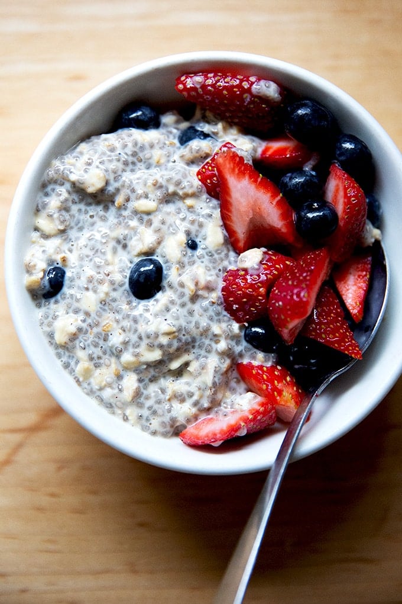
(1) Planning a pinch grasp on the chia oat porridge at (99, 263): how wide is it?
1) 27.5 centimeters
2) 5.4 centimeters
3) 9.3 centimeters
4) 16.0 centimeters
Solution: 3)
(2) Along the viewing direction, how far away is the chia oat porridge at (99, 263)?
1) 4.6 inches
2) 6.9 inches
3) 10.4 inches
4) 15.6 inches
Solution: 3)
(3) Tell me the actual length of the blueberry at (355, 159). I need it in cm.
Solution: 1.8 centimeters.
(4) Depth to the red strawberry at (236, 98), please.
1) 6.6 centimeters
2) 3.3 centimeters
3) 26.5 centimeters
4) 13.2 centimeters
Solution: 3)
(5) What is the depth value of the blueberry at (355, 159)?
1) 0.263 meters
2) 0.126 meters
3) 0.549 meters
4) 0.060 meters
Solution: 1)
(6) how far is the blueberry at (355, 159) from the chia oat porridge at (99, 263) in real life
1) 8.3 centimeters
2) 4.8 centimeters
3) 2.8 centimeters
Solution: 1)
